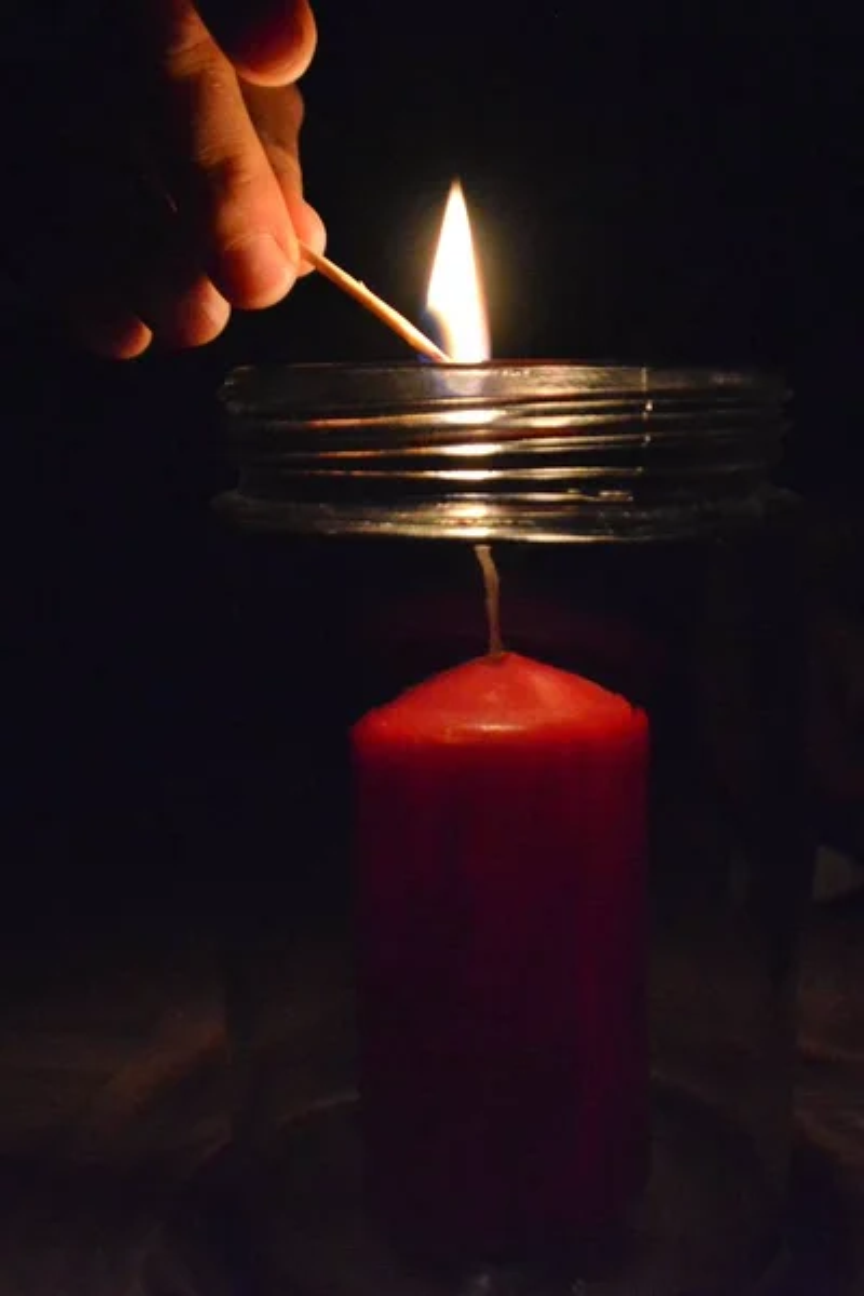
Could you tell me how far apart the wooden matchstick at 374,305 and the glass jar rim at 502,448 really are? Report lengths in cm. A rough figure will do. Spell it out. Four centimetres.
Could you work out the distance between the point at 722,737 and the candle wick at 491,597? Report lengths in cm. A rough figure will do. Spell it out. Twelve centimetres.
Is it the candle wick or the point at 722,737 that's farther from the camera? The point at 722,737.
